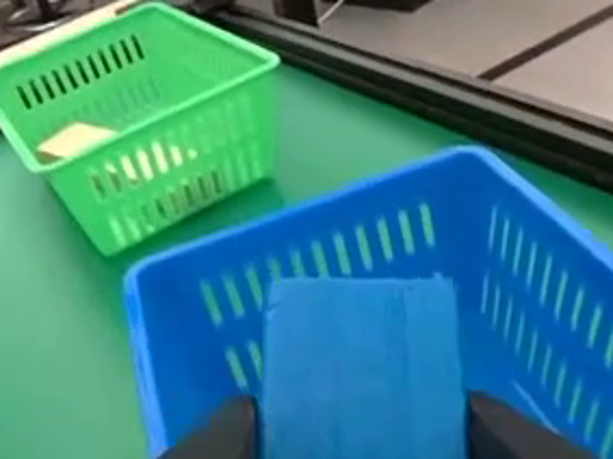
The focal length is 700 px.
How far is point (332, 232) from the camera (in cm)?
20.7
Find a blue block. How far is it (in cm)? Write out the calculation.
Location: (362, 399)
Opposite edges: (261, 410), (464, 410)
Apparent size = 464 - 261 = 203 px
Real size ≈ 2.9 cm
Depth = focal length * real size / apparent size = 700 * 2.9 / 203 = 10.0 cm
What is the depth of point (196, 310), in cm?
20.5
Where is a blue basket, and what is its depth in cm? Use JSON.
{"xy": [585, 349], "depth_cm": 17.1}
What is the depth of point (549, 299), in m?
0.181
